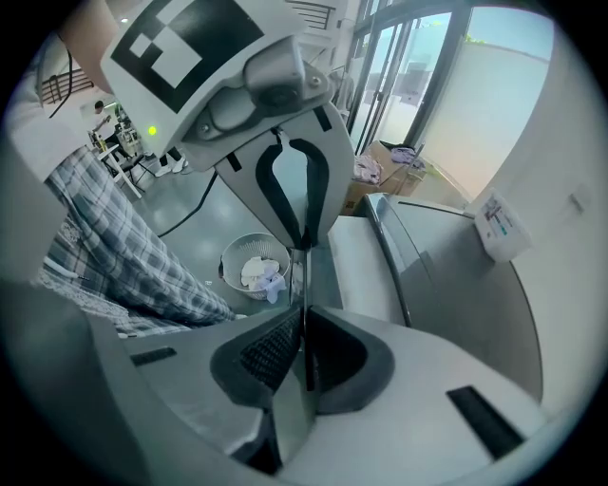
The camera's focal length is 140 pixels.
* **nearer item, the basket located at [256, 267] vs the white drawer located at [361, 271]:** white drawer
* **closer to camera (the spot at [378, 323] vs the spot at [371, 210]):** spot at [378, 323]
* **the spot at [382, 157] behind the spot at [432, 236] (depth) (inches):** 34.0
